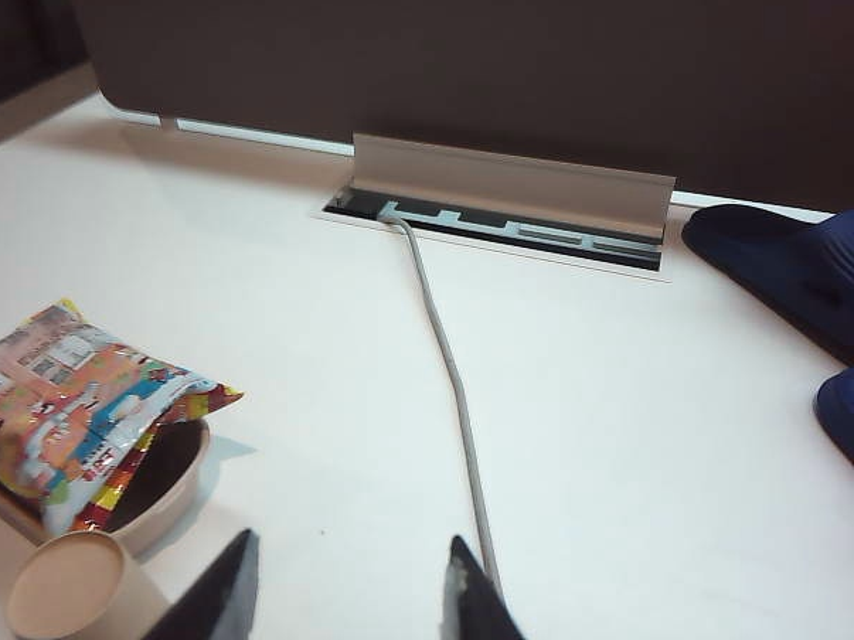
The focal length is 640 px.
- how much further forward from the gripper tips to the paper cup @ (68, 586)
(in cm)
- 11.7 cm
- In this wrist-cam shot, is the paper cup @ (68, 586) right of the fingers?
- no
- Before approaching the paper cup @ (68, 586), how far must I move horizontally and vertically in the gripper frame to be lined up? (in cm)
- left: 14.8 cm, then down: 18.4 cm
